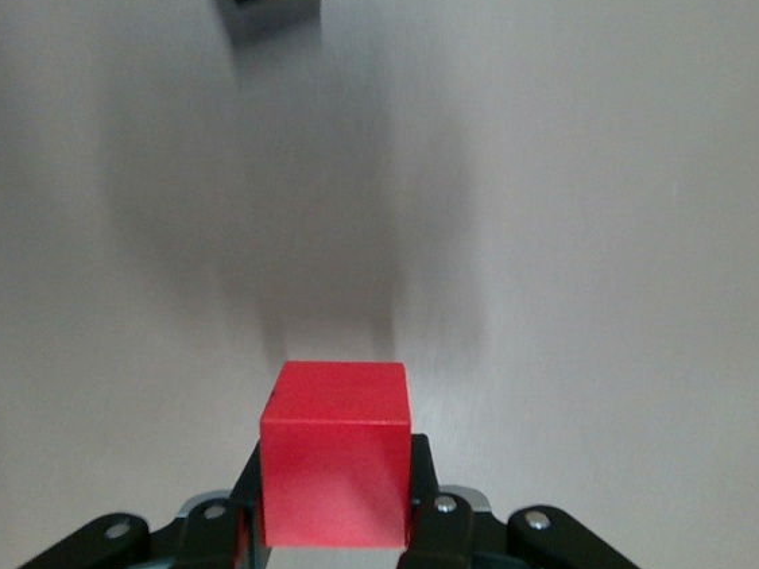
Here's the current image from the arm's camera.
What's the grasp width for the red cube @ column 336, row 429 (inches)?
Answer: Approximately 1.4 inches.
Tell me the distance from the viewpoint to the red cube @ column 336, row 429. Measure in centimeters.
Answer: Approximately 12.2 centimeters.
